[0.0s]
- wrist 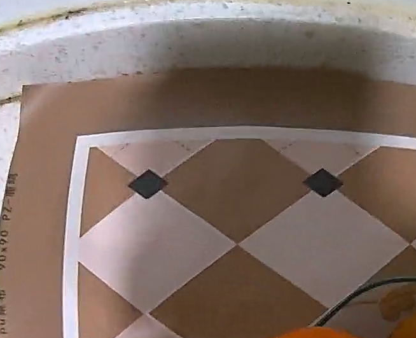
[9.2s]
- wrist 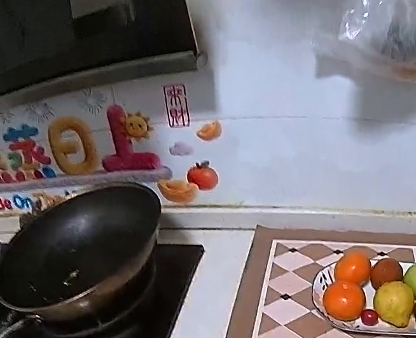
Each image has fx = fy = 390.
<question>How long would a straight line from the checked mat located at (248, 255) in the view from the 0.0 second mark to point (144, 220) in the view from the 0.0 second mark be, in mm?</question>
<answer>51 mm</answer>
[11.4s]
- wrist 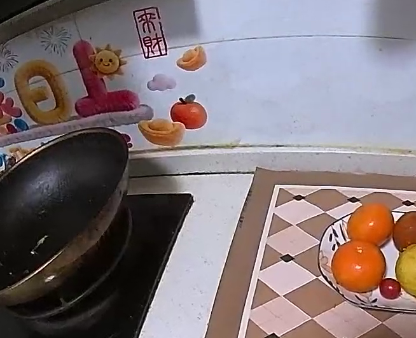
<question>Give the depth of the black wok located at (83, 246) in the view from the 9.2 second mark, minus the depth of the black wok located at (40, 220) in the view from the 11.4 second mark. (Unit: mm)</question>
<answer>102 mm</answer>
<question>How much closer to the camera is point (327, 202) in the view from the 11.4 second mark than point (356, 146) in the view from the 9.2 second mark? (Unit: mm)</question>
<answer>87 mm</answer>
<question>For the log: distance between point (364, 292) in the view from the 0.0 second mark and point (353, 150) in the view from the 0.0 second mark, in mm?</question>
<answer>78 mm</answer>
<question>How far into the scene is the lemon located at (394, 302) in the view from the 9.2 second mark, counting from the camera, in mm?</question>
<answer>472 mm</answer>
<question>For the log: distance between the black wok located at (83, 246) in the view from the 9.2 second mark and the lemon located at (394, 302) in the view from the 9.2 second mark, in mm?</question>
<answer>551 mm</answer>
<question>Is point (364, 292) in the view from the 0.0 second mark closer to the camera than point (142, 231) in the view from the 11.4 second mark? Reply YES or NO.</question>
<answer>YES</answer>
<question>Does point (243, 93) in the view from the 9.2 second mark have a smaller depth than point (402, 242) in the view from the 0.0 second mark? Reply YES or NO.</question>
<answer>NO</answer>
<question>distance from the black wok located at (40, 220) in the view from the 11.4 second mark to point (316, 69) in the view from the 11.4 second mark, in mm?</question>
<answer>478 mm</answer>
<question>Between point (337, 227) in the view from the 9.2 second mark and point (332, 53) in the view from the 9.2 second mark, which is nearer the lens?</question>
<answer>point (332, 53) in the view from the 9.2 second mark</answer>
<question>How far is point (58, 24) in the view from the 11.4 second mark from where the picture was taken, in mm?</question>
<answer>587 mm</answer>
